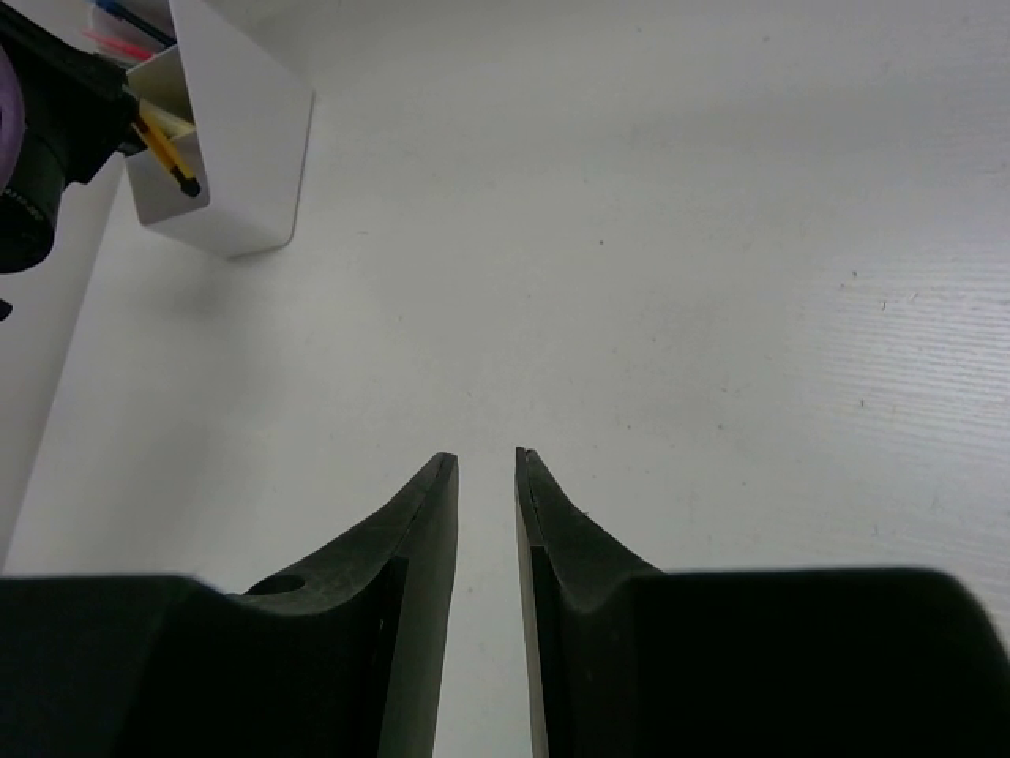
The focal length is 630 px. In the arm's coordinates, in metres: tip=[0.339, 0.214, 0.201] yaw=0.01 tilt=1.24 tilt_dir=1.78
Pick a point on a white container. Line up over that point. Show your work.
White container: pixel (246, 103)
Spot straight below the gripper: (690, 521)
Offset right in the picture ≈ -0.266 m
Offset up in the picture ≈ 0.308 m
Picture right, in the arm's axes = (cos(yaw), sin(yaw)) = (cos(0.01), sin(0.01)) = (1.000, 0.010)
Picture up, in the arm's axes = (-sin(yaw), cos(yaw)) = (-0.010, 1.000)
Move = offset right × picture right + offset up × picture up = -0.266 × (1.000, 0.010) + 0.308 × (-0.010, 1.000) = (-0.269, 0.305) m
New position = tip + move = (0.339, 0.214) + (-0.269, 0.305) = (0.070, 0.519) m
Distance to move = √((-0.269)² + 0.305²) = 0.407 m
Already lined up (within 0.02 m)? 0.407 ≥ 0.02, so no
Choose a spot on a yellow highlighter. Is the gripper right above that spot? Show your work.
Yellow highlighter: pixel (187, 182)
Spot straight below the gripper: (690, 521)
Offset right in the picture ≈ -0.299 m
Offset up in the picture ≈ 0.242 m
Picture right, in the arm's axes = (cos(yaw), sin(yaw)) = (cos(0.01), sin(0.01)) = (1.000, 0.010)
Picture up, in the arm's axes = (-sin(yaw), cos(yaw)) = (-0.010, 1.000)
Move = offset right × picture right + offset up × picture up = -0.299 × (1.000, 0.010) + 0.242 × (-0.010, 1.000) = (-0.301, 0.239) m
New position = tip + move = (0.339, 0.214) + (-0.301, 0.239) = (0.038, 0.453) m
Distance to move = √((-0.301)² + 0.239²) = 0.384 m
Lined up (within 0.02 m)? 0.384 ≥ 0.02, so no
